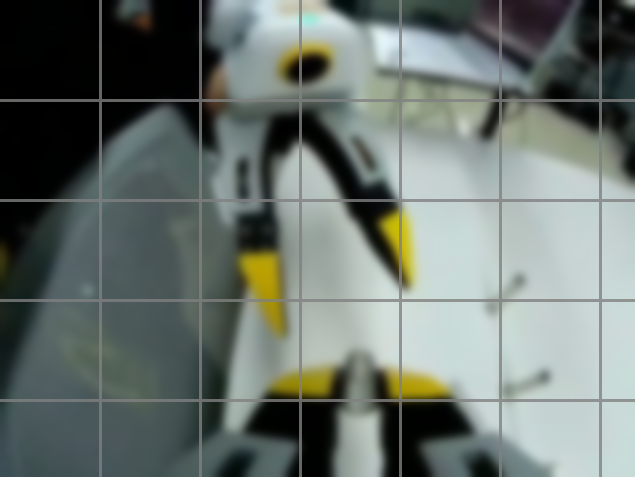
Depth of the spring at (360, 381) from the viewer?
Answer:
10.7cm
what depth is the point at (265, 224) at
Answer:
15.4cm
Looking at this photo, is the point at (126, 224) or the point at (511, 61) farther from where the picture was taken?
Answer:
the point at (511, 61)
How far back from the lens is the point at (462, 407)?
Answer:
19.1cm
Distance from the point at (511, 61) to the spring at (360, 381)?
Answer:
53.4cm
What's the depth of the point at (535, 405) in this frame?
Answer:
17.9cm
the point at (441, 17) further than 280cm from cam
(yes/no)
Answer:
yes
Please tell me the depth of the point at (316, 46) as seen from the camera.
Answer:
11.1cm
